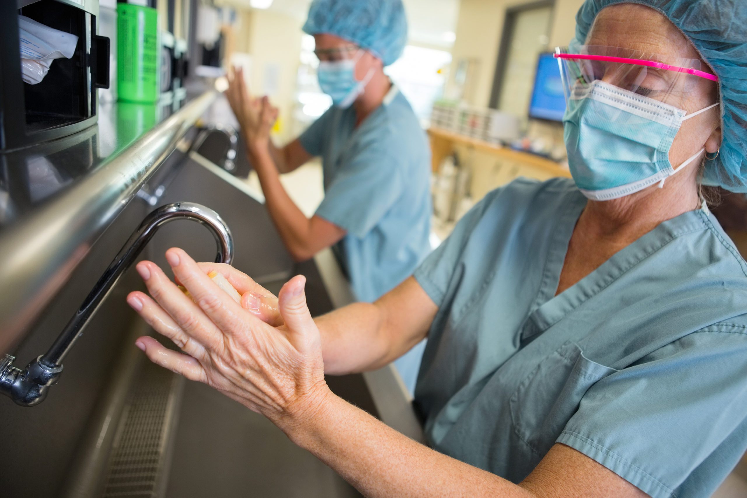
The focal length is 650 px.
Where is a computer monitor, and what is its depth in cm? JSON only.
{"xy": [547, 90], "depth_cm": 271.9}
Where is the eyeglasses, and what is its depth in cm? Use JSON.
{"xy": [637, 63], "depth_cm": 59.9}
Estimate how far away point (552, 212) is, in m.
0.725
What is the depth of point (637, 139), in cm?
62.7
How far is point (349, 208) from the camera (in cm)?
95.1
